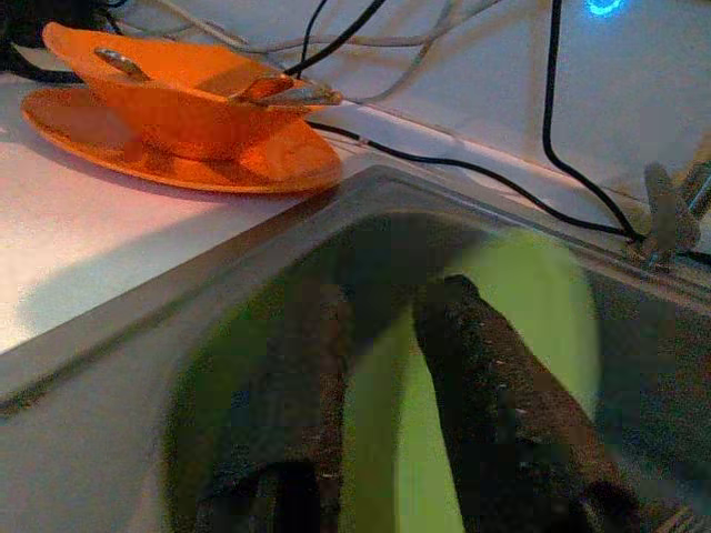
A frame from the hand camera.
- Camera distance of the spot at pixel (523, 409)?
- Maybe 6.2 centimeters.
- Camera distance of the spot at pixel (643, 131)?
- Maybe 38.0 centimeters.
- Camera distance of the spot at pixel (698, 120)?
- Maybe 36.3 centimeters.
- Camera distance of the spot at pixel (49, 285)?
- Maybe 17.9 centimeters.
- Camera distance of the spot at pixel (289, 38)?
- Maybe 46.0 centimeters.
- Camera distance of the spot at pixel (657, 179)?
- Maybe 33.0 centimeters.
